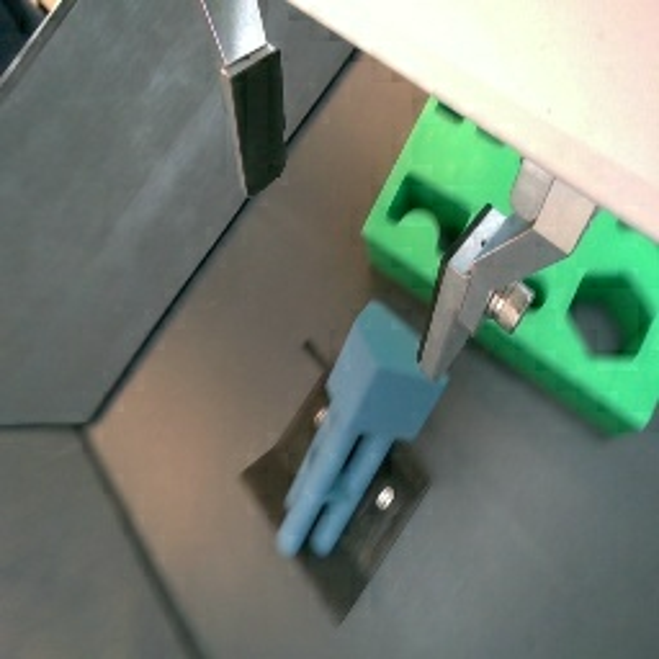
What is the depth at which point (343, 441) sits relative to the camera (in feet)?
0.855

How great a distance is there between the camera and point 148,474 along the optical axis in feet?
1.333

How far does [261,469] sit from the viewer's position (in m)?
0.351

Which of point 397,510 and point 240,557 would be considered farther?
point 240,557

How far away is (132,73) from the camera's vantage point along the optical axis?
0.387 metres

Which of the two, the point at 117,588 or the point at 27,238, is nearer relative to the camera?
the point at 117,588

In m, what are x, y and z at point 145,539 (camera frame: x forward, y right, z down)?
(0.392, -0.174, 0.155)

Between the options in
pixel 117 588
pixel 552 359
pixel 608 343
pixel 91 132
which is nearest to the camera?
pixel 552 359

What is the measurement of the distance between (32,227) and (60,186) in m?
0.041

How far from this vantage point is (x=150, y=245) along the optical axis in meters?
0.418

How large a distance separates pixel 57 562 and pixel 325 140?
0.402 metres

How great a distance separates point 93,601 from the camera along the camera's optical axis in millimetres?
350

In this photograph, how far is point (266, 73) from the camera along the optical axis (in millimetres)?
141

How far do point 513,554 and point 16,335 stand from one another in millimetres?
481

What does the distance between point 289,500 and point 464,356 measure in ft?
0.580

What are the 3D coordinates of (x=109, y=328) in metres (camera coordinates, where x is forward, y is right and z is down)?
(0.421, -0.224, -0.001)

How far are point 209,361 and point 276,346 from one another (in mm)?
74

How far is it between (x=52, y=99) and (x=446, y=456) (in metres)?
0.433

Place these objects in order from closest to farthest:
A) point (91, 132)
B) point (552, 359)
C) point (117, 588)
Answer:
point (552, 359) < point (117, 588) < point (91, 132)

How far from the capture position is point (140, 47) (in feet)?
1.264

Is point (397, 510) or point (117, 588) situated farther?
point (117, 588)

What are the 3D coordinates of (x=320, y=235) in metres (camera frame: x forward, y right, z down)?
(0.412, -0.002, -0.072)

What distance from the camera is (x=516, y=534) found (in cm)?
31.2
